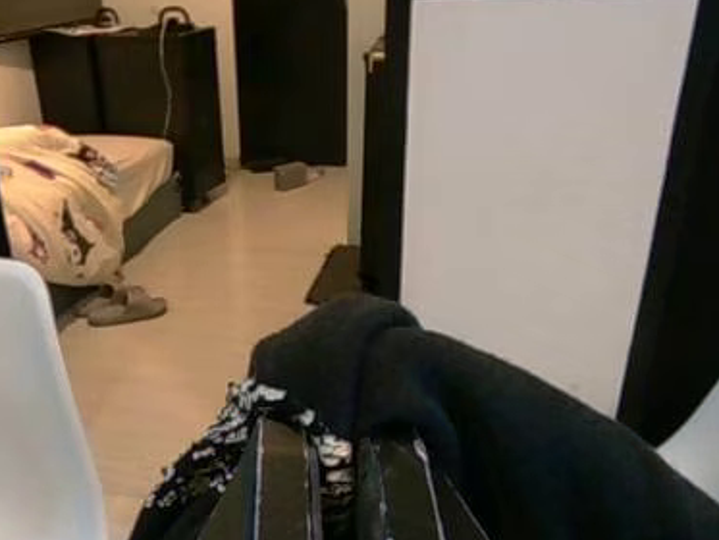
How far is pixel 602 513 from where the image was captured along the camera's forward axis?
0.11 m

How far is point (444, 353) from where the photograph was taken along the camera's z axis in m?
0.11

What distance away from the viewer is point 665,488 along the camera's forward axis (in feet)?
0.36

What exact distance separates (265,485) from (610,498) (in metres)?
0.05

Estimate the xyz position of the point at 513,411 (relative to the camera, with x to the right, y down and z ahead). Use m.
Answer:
(0.020, 0.019, 0.106)

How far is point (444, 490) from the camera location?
0.308 feet

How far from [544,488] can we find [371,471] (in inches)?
1.12

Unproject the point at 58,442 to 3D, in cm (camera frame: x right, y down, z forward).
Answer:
(-36.5, 20.9, 90.8)

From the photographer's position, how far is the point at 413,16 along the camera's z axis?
1111 millimetres

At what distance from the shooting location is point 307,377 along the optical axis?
4.18 inches

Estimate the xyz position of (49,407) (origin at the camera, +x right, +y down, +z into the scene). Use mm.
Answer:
(-375, 166, 905)

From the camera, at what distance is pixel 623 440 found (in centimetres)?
11.1

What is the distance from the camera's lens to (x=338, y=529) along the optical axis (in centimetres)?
9.5

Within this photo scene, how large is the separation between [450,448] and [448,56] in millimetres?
1067

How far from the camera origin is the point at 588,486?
10.7 cm

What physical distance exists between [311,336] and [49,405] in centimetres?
88.7
